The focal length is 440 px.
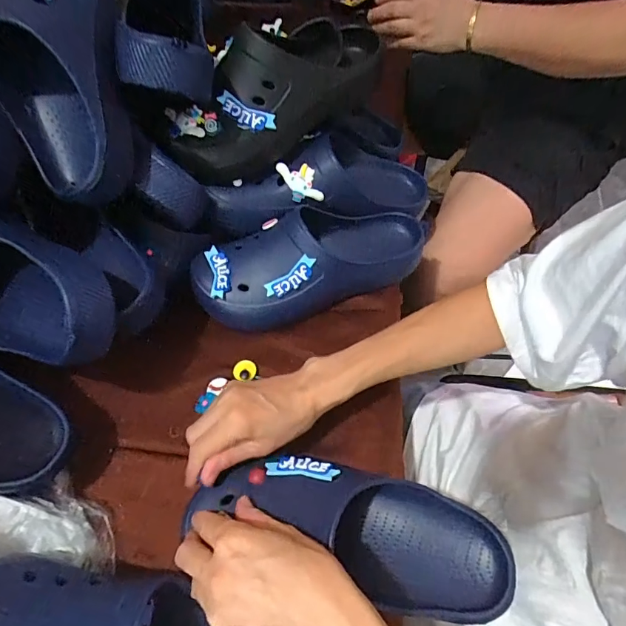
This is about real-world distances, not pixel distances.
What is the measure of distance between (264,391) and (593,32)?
1.854ft

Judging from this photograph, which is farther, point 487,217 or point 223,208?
point 487,217

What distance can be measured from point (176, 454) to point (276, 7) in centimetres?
93.1

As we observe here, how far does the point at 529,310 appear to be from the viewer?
37.8cm

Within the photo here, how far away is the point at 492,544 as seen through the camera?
35.2 cm

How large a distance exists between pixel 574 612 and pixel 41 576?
407 millimetres

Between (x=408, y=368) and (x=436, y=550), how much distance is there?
0.15 metres

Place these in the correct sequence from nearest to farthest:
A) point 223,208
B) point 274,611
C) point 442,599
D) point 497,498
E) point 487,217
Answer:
point 274,611 → point 442,599 → point 497,498 → point 223,208 → point 487,217

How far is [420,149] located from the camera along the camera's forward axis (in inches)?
37.10

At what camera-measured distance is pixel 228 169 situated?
0.49 meters

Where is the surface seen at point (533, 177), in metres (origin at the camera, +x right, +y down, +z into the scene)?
(0.352, -0.216, 0.698)

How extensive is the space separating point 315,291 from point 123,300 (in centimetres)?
20.3

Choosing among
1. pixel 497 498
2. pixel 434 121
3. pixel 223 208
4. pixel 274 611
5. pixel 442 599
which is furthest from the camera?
pixel 434 121

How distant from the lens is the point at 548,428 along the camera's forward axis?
1.584ft

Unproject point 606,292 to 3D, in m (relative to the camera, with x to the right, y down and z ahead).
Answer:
(0.202, -0.014, 0.301)

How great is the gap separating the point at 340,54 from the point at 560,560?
575 millimetres

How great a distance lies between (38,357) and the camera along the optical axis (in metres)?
0.38

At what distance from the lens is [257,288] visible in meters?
0.48

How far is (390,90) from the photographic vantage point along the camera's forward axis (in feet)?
2.38

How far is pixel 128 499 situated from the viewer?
16.61 inches

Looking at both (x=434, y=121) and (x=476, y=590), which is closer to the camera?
(x=476, y=590)

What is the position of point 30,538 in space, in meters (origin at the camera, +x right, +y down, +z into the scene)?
(-0.242, 0.193, 0.374)

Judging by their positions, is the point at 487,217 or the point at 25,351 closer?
the point at 25,351
